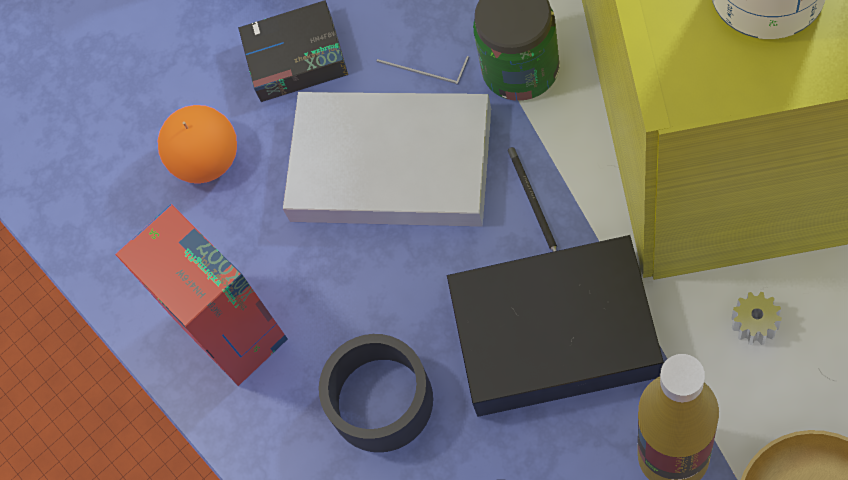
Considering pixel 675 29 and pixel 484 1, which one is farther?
pixel 484 1

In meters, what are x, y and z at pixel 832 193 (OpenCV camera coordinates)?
(0.326, -0.037, 1.124)

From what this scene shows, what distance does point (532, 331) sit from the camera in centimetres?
119.8

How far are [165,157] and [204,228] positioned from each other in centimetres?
7.7

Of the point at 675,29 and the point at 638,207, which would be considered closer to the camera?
the point at 675,29

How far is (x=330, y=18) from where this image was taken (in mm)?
1362

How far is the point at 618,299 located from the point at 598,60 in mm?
236

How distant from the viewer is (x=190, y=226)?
44.99 inches

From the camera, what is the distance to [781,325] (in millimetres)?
1214

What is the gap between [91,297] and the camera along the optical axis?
1.314 m

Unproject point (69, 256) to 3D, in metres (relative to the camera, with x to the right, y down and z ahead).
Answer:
(-0.336, 0.016, 1.334)

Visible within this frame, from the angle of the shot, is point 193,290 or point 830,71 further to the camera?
point 193,290

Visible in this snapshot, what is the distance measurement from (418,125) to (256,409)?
0.980ft

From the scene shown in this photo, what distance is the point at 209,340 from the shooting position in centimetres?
115.7

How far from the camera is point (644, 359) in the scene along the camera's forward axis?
117.6 cm

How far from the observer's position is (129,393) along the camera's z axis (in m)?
2.228

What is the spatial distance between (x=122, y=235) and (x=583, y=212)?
435 mm
